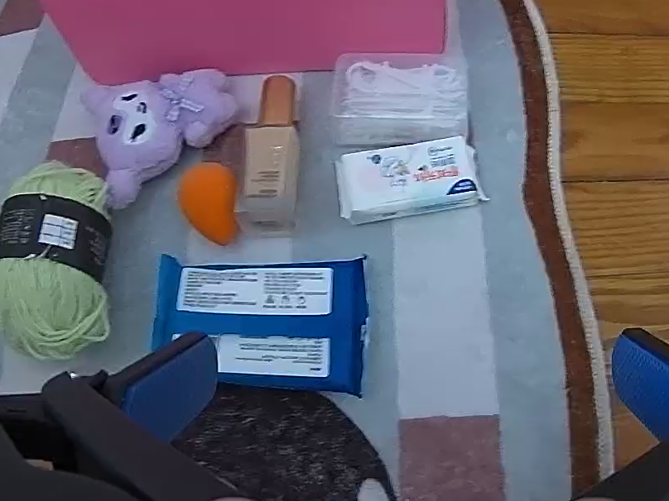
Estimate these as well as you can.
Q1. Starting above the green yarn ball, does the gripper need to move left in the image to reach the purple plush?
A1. no

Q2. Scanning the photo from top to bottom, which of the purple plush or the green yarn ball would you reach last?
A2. the green yarn ball

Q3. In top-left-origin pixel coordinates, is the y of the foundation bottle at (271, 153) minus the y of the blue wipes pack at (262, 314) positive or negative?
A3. negative

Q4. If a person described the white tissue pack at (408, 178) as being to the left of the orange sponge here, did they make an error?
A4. yes

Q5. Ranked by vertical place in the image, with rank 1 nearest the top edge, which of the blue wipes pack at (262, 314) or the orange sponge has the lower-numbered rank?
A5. the orange sponge

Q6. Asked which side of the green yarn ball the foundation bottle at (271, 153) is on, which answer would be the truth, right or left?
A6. right

